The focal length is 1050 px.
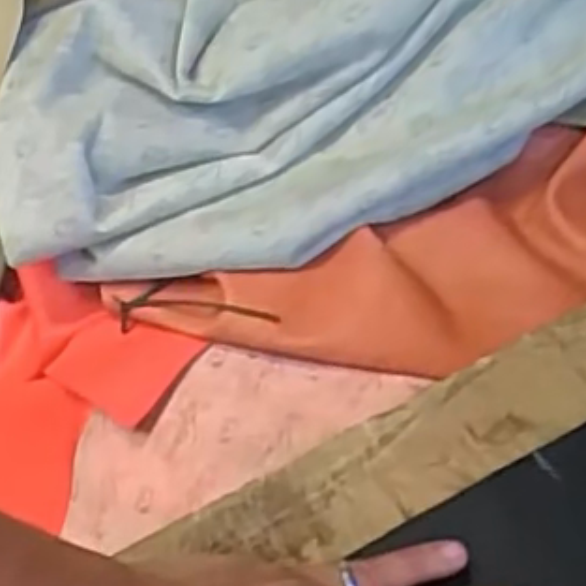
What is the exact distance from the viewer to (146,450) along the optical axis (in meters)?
0.659

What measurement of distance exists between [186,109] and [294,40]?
9.0 centimetres

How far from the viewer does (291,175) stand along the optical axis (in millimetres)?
729

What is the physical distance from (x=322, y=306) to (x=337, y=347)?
2.9cm

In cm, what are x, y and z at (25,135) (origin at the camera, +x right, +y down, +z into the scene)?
(-17.8, -10.5, 68.5)

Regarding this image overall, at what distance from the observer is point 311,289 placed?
680mm

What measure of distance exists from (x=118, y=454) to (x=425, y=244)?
23.9cm

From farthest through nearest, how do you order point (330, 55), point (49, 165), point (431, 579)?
point (330, 55)
point (49, 165)
point (431, 579)

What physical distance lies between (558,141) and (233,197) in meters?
0.232

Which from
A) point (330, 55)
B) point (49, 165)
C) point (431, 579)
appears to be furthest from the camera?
point (330, 55)

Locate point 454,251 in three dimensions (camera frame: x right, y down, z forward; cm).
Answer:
(10.3, -2.7, 69.7)

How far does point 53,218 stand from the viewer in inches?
26.65

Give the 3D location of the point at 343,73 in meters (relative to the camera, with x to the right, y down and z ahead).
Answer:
(0.035, -0.153, 0.737)

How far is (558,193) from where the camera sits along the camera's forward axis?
0.735 metres

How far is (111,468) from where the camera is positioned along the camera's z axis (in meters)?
0.661

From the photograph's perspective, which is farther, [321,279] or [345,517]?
[321,279]

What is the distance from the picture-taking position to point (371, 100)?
2.455 ft

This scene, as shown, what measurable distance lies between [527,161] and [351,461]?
1.182 ft

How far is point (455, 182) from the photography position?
2.377 feet

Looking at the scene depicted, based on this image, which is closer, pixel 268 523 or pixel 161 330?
pixel 268 523

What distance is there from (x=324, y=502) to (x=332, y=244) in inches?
10.31

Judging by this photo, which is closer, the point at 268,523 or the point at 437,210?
the point at 268,523

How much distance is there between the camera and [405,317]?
2.220ft
